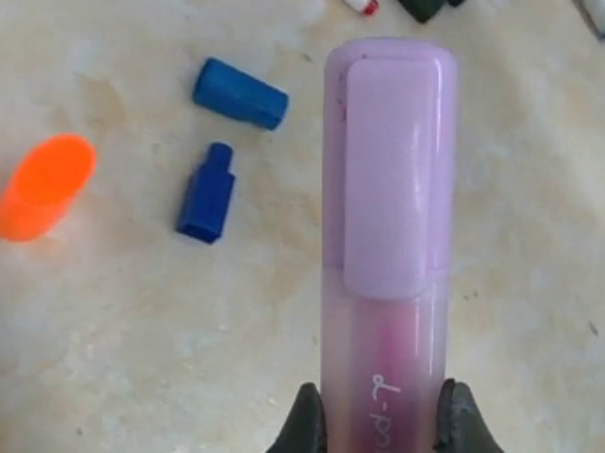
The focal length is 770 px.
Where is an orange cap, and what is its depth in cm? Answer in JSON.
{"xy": [52, 174], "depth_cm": 20.6}
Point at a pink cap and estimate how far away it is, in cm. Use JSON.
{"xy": [391, 76], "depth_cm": 12.8}
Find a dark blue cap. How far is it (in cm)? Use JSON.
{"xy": [230, 91], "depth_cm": 26.6}
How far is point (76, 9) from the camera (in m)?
0.253
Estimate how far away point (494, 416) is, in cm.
32.0
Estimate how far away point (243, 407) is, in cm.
25.5
